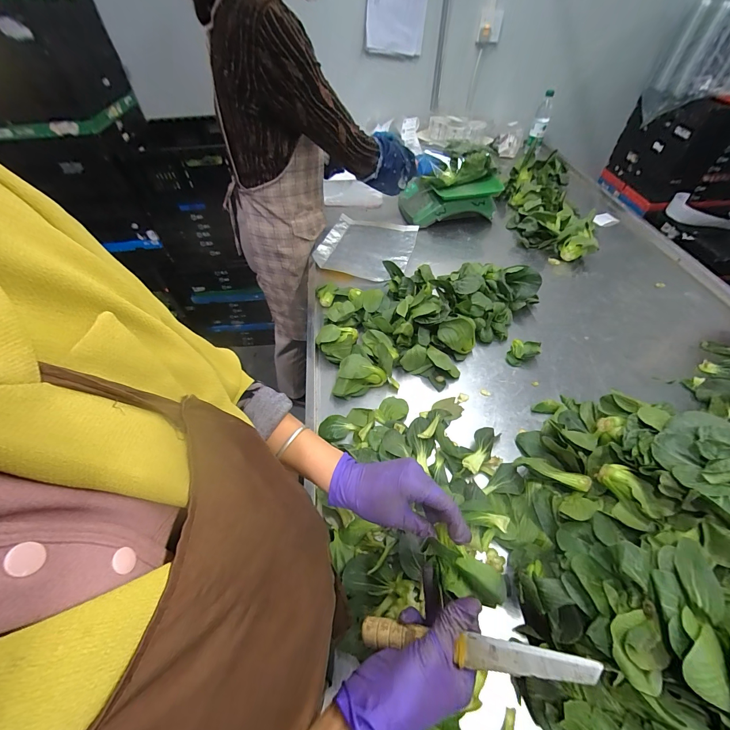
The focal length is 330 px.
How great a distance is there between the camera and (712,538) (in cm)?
37.2

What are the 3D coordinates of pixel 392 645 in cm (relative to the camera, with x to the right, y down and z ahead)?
(2.6, 27.0, 31.9)

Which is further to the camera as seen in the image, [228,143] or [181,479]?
[228,143]

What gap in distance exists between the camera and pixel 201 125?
4.326ft

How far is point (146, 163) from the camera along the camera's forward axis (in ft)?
3.789

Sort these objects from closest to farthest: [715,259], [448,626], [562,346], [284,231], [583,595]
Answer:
[448,626] → [583,595] → [562,346] → [284,231] → [715,259]

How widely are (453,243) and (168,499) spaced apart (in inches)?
41.66

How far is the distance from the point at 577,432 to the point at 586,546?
0.211m

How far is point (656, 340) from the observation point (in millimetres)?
775

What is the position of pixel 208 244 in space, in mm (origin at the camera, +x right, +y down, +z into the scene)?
(-651, -500, 1379)

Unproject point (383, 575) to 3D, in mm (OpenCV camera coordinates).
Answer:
(26, 302, 476)

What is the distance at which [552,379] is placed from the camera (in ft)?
2.322

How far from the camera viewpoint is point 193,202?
125.1 centimetres

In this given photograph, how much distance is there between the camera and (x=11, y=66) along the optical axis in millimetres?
918

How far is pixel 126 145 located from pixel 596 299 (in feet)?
5.128

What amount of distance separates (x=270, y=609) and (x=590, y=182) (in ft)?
5.549

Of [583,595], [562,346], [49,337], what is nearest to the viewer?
[49,337]

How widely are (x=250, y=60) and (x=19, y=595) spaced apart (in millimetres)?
837

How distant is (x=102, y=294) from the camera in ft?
0.636

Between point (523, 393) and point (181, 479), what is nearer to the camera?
point (181, 479)

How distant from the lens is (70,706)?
0.390ft

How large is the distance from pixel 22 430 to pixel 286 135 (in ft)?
2.655

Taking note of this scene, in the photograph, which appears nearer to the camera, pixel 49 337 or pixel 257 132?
pixel 49 337
